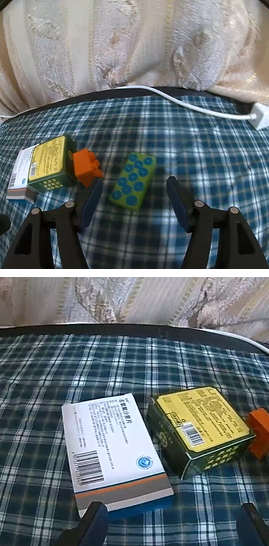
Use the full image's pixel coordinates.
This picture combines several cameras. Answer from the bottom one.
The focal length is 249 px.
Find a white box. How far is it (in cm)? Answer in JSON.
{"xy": [113, 454], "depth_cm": 17.3}
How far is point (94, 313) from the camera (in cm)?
32.6
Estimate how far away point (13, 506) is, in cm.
15.1
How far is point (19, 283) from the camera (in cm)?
25.2
